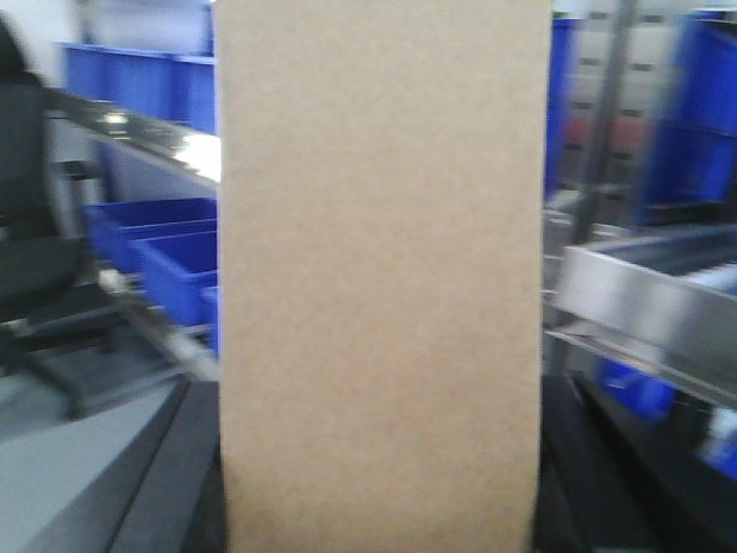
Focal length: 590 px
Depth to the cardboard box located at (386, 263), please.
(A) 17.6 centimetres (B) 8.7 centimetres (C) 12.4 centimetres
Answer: B
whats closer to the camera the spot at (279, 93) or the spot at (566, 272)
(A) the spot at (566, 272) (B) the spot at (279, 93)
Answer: B
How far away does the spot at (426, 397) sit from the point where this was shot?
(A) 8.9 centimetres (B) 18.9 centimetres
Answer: A
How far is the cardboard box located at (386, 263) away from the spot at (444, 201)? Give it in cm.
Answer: 1.2 centimetres
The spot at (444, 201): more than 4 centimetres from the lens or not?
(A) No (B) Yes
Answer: B
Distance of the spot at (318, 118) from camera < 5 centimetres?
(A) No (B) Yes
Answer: A
